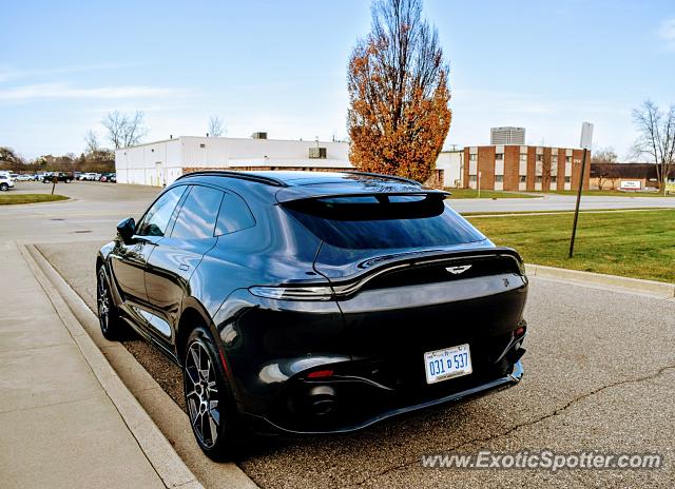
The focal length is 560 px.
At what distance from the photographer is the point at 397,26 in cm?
2042

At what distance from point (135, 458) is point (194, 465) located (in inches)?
13.4

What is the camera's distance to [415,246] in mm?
3234

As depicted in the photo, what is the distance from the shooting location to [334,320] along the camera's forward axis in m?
2.76

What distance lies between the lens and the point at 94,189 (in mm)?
59969

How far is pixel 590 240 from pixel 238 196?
12.5m

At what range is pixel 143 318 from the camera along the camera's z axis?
4.55m

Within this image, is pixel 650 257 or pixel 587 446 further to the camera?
pixel 650 257

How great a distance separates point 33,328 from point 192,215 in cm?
316

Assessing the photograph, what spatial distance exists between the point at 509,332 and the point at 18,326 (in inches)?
209

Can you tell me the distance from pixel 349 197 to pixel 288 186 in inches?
16.1

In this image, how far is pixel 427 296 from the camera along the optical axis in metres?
2.96

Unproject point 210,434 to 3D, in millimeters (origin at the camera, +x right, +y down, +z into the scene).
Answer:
(-748, 1121, 3309)

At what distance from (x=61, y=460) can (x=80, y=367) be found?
1699 millimetres

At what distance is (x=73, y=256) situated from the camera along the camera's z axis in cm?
1192

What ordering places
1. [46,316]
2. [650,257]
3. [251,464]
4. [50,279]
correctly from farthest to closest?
[650,257] > [50,279] > [46,316] > [251,464]

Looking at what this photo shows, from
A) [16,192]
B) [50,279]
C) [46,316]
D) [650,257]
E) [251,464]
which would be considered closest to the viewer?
[251,464]

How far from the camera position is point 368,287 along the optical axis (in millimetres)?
2830

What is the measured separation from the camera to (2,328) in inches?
239

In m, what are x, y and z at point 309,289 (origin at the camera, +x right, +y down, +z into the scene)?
(-0.14, 0.22, 2.80)

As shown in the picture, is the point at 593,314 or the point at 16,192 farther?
the point at 16,192

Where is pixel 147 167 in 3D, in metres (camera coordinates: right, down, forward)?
(-25.52, -10.39, 75.31)
